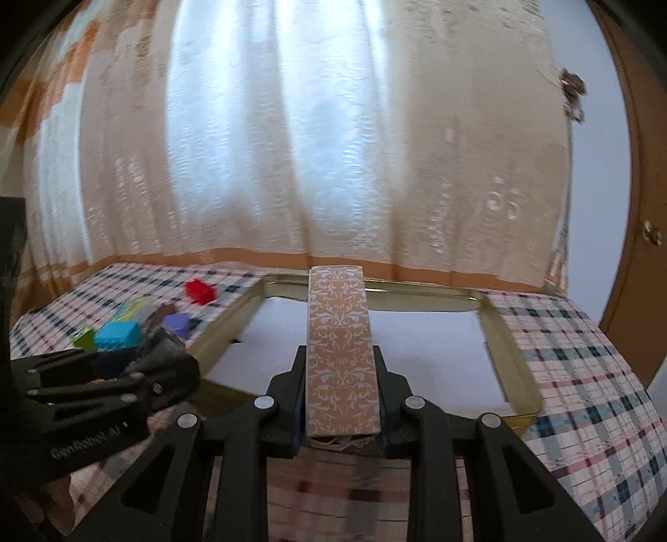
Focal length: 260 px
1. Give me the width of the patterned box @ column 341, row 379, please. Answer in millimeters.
Approximately 24 millimeters.
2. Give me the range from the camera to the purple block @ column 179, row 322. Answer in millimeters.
The depth is 281 millimeters.
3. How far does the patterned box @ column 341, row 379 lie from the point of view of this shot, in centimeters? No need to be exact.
Maybe 8 centimeters.
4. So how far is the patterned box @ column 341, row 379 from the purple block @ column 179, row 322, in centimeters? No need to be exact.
approx 28 centimeters
